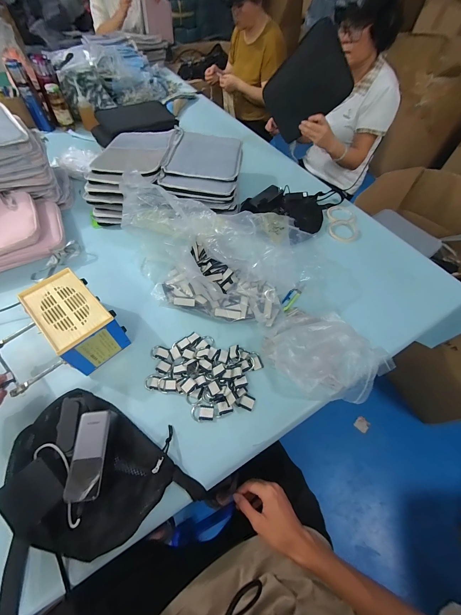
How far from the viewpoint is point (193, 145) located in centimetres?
79.6

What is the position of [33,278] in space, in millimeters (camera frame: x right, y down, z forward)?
(-533, -77, 661)

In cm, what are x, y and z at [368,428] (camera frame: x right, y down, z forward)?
(64.7, 56.7, 114.5)

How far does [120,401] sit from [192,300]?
0.264 metres

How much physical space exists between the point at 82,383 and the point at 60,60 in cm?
148.4

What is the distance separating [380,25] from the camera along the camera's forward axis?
908mm

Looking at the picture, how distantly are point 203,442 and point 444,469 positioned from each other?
1.366 metres

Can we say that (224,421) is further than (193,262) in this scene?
No

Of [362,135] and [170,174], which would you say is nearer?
[170,174]

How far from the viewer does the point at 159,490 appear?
15.69 inches

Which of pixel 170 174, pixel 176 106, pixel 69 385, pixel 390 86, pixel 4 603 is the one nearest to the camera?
pixel 4 603

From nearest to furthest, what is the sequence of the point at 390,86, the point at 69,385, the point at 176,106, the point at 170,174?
the point at 69,385 → the point at 170,174 → the point at 390,86 → the point at 176,106

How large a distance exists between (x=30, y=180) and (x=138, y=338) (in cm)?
57.4

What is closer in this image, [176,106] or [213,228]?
[213,228]

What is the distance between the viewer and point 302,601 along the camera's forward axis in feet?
1.286

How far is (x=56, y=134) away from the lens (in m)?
1.104

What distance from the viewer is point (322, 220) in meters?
0.828

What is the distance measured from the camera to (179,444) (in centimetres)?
45.9

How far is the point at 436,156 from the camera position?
6.685 ft

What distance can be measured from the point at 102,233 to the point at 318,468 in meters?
1.266

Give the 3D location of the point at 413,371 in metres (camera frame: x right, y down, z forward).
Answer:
(0.811, 0.283, 1.084)

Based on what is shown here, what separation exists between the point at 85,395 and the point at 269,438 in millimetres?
367

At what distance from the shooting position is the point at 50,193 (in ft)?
2.482
